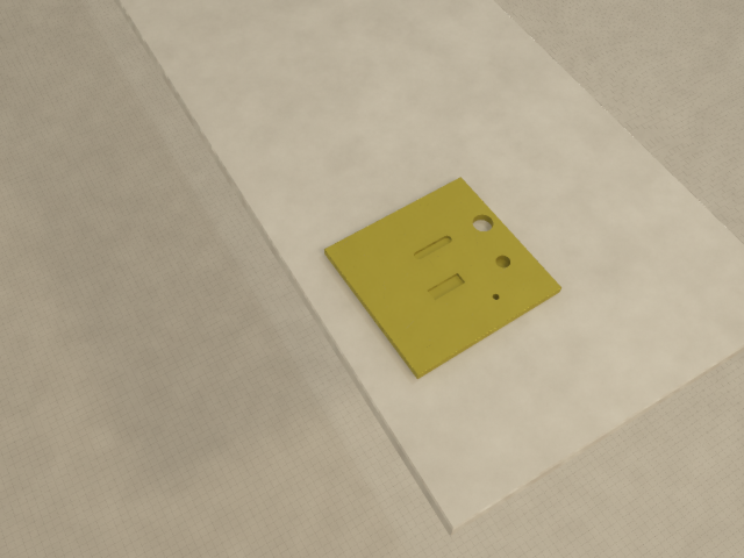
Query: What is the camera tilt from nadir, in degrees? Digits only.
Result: 31
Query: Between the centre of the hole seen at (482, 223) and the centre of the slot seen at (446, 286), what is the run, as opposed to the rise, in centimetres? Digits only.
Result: 11
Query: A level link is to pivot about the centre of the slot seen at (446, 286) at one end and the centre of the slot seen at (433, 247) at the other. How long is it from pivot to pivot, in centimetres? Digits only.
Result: 6
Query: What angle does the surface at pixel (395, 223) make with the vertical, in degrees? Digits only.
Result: 90
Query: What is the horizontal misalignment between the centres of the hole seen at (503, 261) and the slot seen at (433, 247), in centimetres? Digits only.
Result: 9
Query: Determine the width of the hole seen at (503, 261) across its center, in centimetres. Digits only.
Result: 2
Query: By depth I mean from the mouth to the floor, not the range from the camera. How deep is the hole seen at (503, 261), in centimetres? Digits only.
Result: 1
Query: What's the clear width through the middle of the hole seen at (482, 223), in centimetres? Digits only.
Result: 3
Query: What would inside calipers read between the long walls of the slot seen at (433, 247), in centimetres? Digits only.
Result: 1
